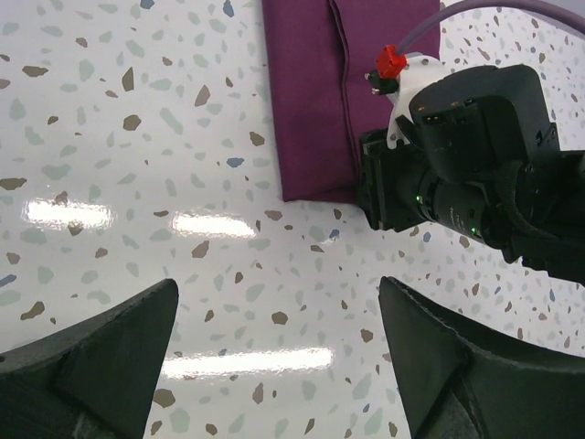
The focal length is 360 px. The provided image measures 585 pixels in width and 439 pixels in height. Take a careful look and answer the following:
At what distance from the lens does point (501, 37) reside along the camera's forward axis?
61.0cm

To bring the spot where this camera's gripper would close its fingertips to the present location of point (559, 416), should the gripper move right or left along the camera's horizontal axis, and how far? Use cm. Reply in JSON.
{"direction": "right", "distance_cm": 4.7}

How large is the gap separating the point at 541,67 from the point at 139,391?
2.648 ft

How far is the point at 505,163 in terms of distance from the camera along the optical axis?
21.0 centimetres

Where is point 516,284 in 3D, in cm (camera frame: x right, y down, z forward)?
(34.0, 9.7, 54.9)

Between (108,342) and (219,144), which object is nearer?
(108,342)

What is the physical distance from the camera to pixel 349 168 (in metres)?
0.419

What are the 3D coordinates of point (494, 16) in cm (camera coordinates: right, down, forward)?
(34.0, -35.7, 61.0)

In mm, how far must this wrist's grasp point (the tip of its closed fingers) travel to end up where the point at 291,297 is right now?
256

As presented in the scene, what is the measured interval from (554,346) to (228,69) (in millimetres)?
640

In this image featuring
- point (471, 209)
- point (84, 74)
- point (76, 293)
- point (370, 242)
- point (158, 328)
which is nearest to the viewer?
point (158, 328)

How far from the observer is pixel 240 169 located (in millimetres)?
392

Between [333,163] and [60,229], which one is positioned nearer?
[60,229]

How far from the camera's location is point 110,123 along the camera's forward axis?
13.55 inches

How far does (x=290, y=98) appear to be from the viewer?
0.401 meters

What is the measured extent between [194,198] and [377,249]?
0.756 feet

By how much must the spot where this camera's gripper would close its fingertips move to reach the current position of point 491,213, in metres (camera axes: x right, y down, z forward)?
(0.136, -0.030, 0.087)

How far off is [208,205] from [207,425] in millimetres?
219

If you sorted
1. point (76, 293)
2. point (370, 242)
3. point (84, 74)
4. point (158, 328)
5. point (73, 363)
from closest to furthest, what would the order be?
point (73, 363) → point (158, 328) → point (76, 293) → point (84, 74) → point (370, 242)

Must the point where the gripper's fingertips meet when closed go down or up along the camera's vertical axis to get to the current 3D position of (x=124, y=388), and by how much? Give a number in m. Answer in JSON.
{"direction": "down", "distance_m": 0.022}

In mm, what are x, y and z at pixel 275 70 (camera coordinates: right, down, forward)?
(-26, -171, 401)

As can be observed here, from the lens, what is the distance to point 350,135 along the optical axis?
0.424 metres

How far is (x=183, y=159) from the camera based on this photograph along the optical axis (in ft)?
1.208

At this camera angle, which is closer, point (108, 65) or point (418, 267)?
point (108, 65)

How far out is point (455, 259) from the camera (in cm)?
50.3

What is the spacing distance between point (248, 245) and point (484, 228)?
9.17 inches

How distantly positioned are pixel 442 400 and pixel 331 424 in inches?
14.21
